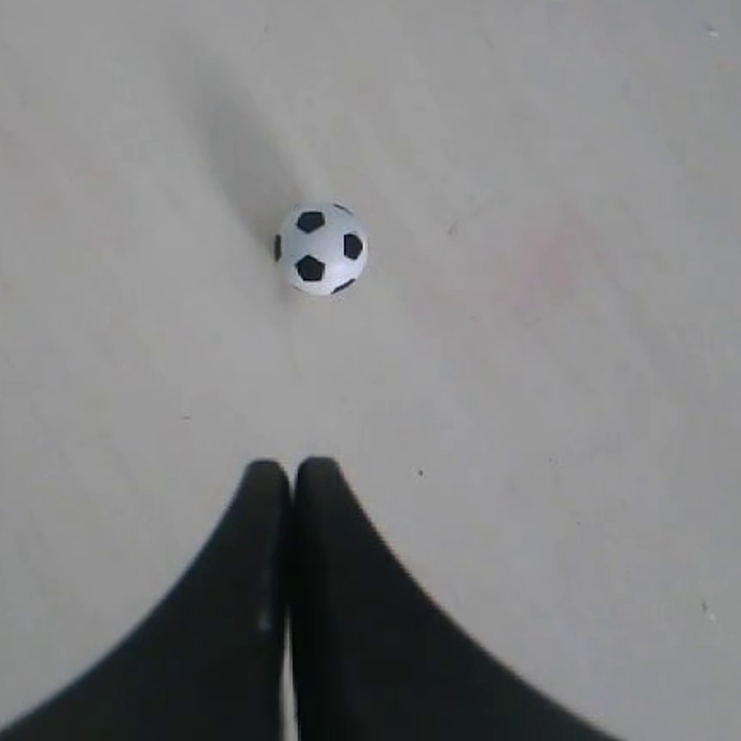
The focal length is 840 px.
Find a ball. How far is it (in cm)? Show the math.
Position in the image: (320, 250)
Endpoints: (272, 249), (368, 249)
Size in the image = 368 − 272 = 96 px
Physical size ≈ 3.6 cm
Distance from the camera = focal length × physical size ÷ size in the image = 840 × 3.6 ÷ 96 = 31.5 cm
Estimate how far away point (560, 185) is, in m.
0.391
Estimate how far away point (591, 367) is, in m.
0.366
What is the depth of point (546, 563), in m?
0.331
